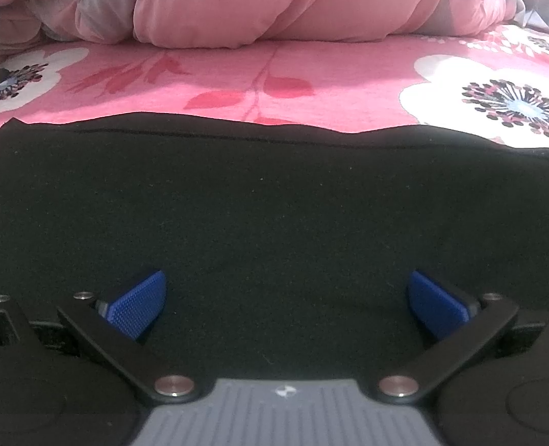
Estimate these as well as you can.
**Give me the difference in range between the point at (31, 231) and the point at (181, 324), the first being farther. Measure in cm. Round it. Just the number.**
3

**Give me the difference in range between the point at (64, 166) and the point at (45, 336), the first being farther. Measure in cm. Round it. Just the number.**
13

**Give me the difference in range between the point at (353, 201) and the point at (339, 444), the first being farther. Measure in cm. Round it. Just the number.**
14

**distance camera the point at (396, 192)
Measure in cm. Round it. Just the number.**
19

**The point at (181, 324) to the point at (45, 336), how far? Measure in cm. Round it. Just the number.**
6

